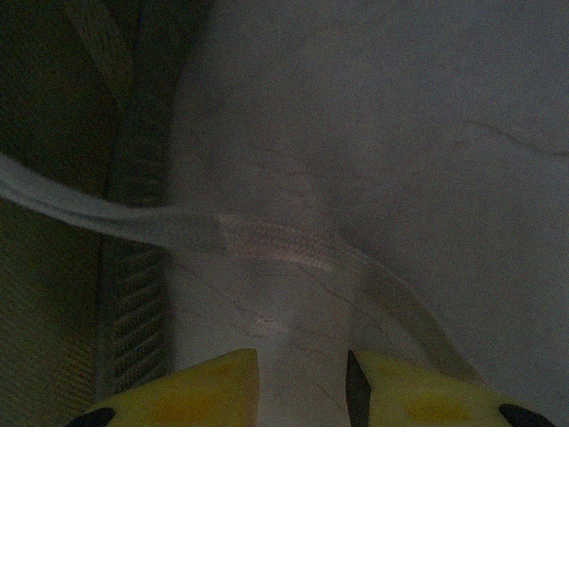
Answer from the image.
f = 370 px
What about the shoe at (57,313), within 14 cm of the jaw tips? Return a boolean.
true
